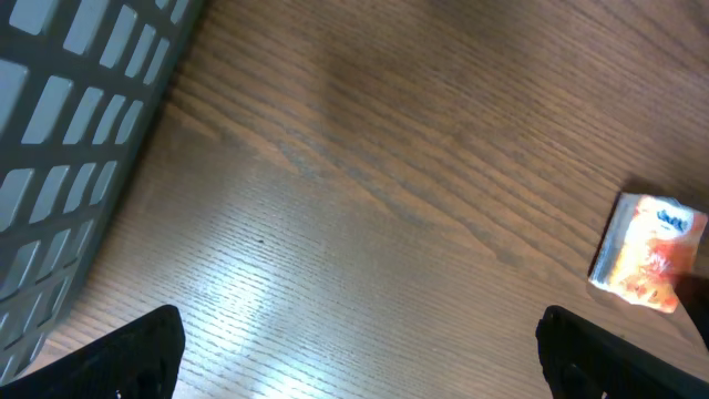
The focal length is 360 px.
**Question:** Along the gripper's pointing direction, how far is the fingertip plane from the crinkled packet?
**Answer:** roughly 5.9 in

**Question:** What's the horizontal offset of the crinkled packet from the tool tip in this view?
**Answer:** right by 8.4 in

